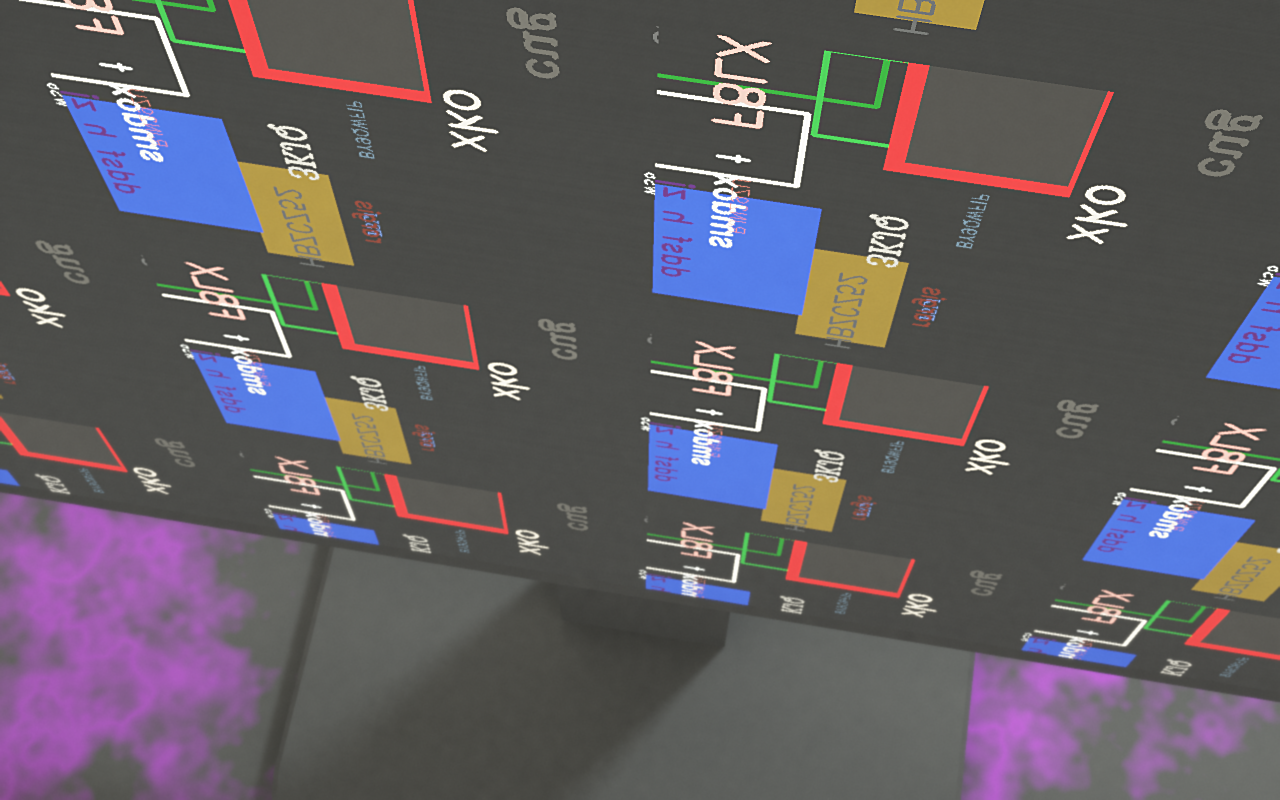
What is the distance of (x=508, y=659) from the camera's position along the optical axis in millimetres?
619

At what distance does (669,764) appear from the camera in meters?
0.605

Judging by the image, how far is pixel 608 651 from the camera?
62.0cm

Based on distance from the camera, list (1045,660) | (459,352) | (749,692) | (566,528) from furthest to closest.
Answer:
(749,692) > (1045,660) > (566,528) > (459,352)

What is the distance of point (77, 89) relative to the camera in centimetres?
33.8

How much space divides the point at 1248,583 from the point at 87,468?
1.037ft

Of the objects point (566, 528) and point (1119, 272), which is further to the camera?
point (566, 528)

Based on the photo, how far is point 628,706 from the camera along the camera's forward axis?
61.3 centimetres

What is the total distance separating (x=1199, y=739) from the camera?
0.619 m

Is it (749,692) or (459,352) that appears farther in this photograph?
(749,692)

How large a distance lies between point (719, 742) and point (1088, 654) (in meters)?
0.133

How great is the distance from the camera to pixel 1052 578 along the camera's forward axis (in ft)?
1.580

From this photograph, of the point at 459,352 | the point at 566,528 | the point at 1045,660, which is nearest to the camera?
the point at 459,352

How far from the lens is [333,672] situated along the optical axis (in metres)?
0.617

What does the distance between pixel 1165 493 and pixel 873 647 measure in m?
0.214

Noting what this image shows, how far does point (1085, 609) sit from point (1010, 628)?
0.030 m

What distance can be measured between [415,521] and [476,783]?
118 millimetres

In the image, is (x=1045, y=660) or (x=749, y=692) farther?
(x=749, y=692)

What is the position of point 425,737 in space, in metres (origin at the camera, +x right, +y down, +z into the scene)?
(-0.070, 0.110, 0.608)

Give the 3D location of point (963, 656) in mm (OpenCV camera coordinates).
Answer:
(107, 85, 620)

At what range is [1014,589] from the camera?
0.494 metres

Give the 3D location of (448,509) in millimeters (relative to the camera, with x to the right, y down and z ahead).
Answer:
(-52, 30, 512)

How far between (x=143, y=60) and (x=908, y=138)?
0.132m
